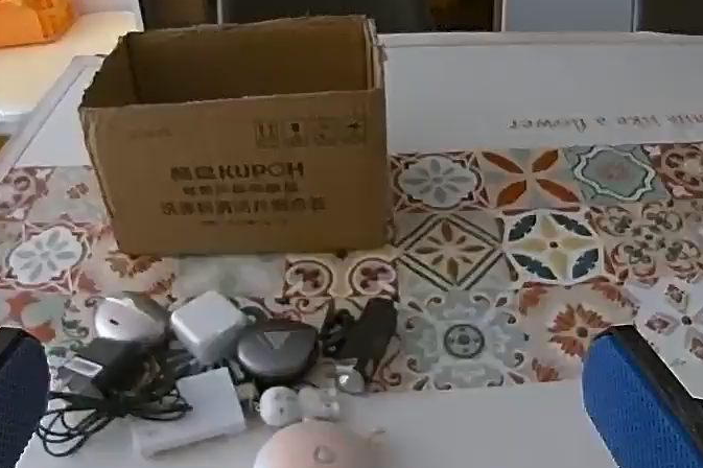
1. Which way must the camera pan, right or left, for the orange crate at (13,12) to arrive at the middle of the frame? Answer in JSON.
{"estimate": "left"}
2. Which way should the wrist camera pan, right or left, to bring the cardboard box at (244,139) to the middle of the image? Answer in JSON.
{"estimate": "left"}
